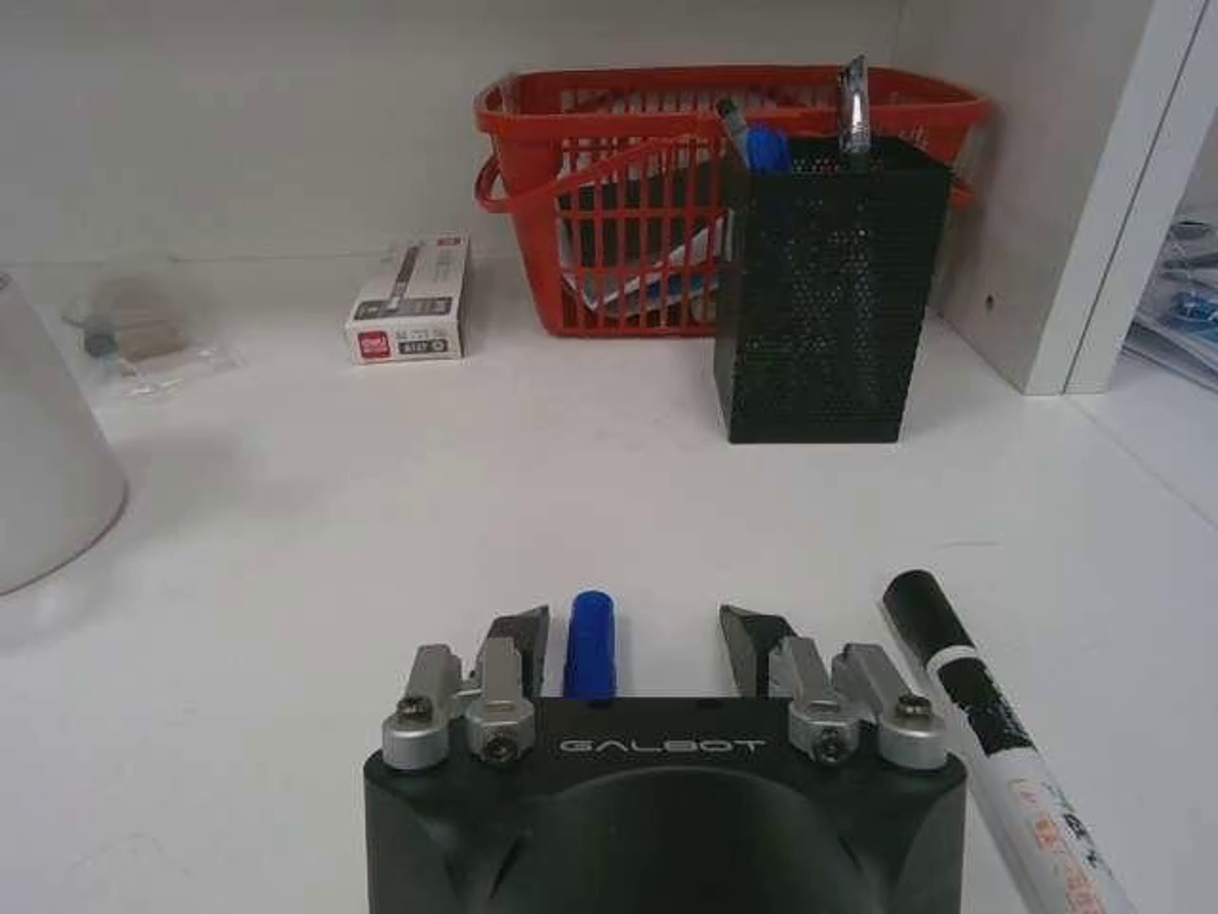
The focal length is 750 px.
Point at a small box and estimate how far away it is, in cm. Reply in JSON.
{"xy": [412, 299], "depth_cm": 40.0}
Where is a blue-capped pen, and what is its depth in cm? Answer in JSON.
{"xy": [592, 646], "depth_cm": 20.4}
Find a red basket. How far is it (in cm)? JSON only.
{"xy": [628, 183], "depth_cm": 34.8}
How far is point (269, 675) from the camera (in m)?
0.215
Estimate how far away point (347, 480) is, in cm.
29.8
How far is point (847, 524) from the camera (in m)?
0.268
